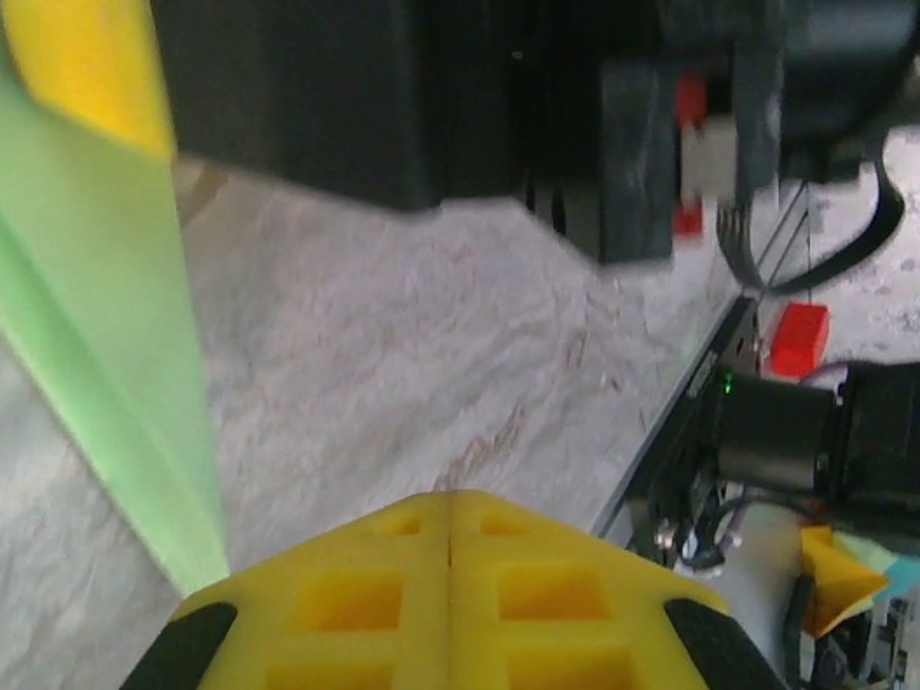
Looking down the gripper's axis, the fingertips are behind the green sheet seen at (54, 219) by 1.5 in.
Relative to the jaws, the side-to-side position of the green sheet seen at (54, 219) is 2.6 in to the left.
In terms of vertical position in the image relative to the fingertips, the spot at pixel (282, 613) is further down.
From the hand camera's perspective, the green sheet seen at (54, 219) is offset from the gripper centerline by 1.2 in up.
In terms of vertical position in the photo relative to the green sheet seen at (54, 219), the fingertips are further down.
